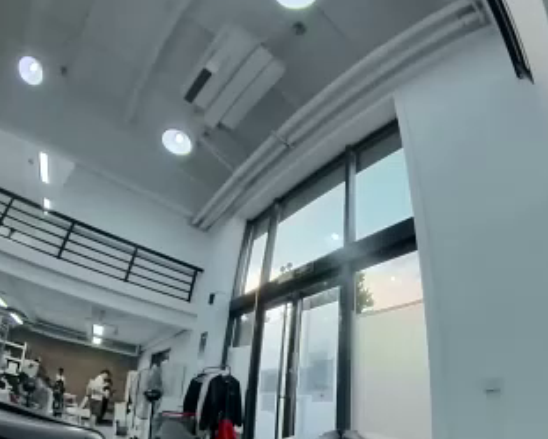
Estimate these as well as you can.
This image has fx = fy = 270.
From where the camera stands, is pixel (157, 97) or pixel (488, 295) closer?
Pixel (488, 295)

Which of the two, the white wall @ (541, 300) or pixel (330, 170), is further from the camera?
Pixel (330, 170)

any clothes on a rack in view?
Yes, near the doors.

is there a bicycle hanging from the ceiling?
No, there's no bicycle up there.

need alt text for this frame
Tilted view of a high-ceilinged room with tall dark-framed windows, a railed upper level and clothes hanging below.

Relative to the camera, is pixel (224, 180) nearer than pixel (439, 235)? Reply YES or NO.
NO

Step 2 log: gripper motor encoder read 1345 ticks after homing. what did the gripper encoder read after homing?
1345 ticks

